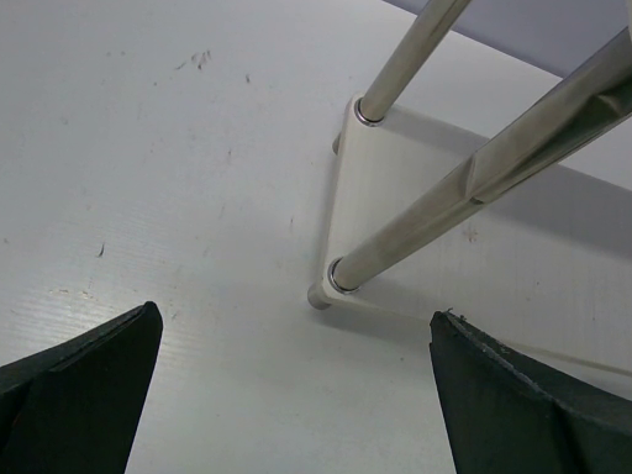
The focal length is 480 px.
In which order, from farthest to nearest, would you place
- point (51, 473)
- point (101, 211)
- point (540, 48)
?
point (540, 48)
point (101, 211)
point (51, 473)

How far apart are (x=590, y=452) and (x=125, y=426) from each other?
10.7 centimetres

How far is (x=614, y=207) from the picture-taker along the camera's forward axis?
1.647ft

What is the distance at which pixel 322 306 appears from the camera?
1.406ft

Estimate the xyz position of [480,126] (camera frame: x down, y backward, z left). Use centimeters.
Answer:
(-12.7, -56.5, -19.0)

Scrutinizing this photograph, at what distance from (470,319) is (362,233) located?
0.117 meters

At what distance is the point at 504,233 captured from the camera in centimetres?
44.4

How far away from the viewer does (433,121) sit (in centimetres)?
46.2

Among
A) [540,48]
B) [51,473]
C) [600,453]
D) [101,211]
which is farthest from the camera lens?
[540,48]

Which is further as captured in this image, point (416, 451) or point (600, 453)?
point (416, 451)

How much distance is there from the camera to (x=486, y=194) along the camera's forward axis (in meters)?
0.220

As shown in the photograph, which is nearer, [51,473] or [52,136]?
[51,473]

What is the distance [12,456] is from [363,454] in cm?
36.8

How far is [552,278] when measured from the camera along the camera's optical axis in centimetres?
44.5

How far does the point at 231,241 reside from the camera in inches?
16.86

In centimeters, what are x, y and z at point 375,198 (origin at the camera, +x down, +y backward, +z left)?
(-3.3, -41.2, -5.1)

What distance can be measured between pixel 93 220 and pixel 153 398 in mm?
153

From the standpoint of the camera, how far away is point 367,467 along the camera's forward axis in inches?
15.69

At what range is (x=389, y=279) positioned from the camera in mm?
391

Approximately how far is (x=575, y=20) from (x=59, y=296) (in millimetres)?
614

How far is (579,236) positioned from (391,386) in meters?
0.238

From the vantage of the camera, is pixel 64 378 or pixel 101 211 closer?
pixel 64 378

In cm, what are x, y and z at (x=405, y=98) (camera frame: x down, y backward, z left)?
(-15.3, -54.3, -9.9)
